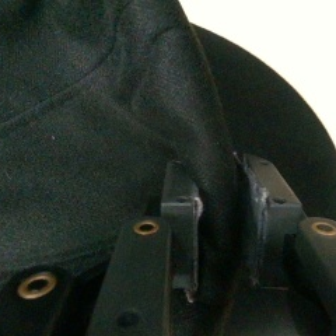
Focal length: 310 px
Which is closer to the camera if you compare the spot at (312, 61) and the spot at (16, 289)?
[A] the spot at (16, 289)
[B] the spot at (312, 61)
[A]
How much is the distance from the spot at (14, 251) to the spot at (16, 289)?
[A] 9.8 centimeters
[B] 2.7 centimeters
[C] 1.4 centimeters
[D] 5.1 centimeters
[A]
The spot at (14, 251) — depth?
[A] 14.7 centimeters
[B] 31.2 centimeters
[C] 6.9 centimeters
[A]
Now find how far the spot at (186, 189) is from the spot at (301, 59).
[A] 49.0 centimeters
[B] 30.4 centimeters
[B]
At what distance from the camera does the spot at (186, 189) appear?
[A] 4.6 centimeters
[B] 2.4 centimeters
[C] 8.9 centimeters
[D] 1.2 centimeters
[C]
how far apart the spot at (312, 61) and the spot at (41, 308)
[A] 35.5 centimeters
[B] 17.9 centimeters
[A]
